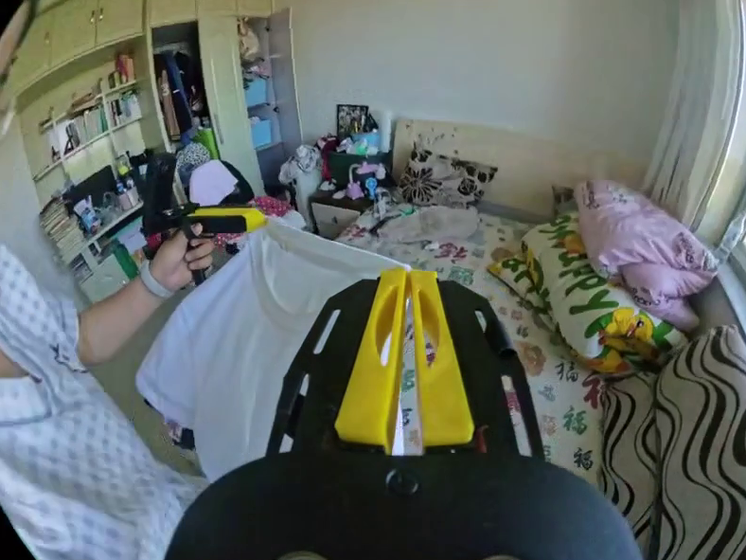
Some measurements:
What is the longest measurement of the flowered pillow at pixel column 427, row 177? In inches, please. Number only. 21.3
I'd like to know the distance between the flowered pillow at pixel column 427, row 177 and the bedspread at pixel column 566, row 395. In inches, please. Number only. 55.2
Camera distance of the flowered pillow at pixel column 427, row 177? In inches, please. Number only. 63.4
